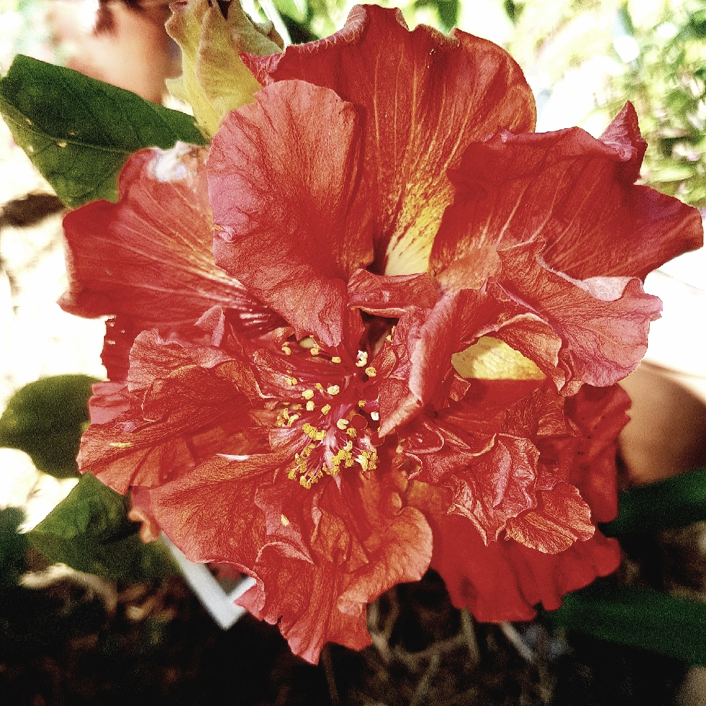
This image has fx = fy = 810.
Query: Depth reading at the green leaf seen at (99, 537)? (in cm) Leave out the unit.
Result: 22.3
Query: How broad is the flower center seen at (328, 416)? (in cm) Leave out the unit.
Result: 2.3
